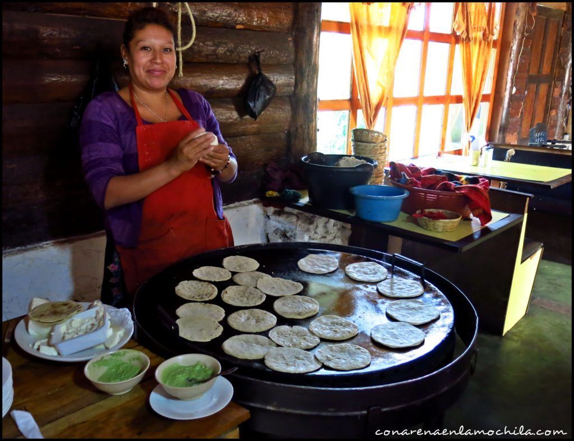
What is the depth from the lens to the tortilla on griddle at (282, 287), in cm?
215.0
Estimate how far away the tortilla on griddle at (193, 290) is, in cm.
207.8
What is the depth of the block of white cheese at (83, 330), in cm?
149.4
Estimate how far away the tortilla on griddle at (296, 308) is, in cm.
198.0
